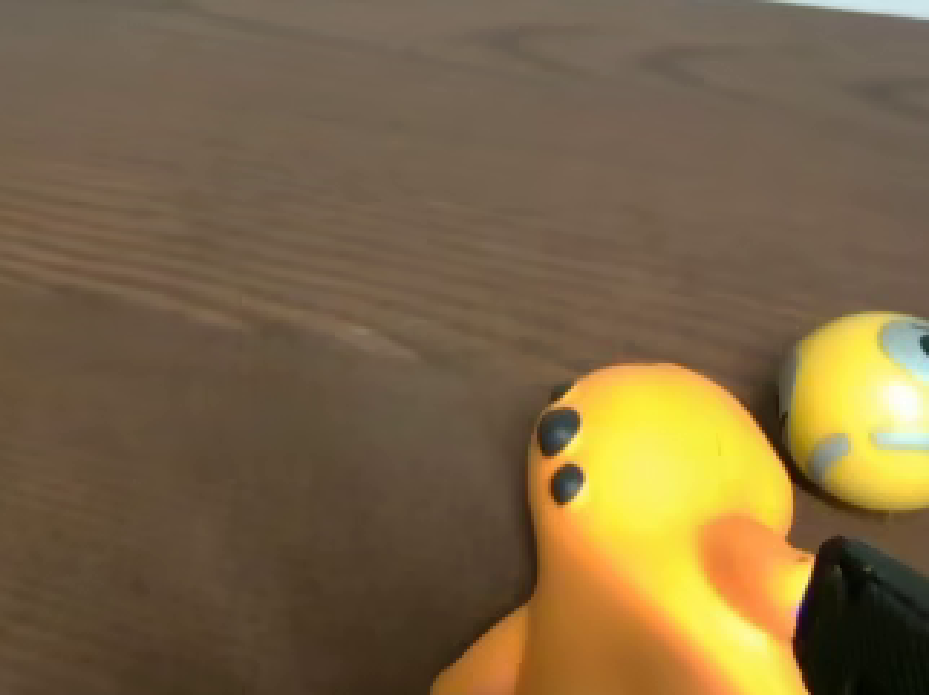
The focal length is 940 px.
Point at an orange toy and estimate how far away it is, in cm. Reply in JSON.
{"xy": [639, 661], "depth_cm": 18.8}
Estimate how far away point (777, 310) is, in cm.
35.4
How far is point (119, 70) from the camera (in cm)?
47.7
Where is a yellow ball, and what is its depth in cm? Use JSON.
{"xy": [884, 384], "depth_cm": 25.5}
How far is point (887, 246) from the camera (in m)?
0.386
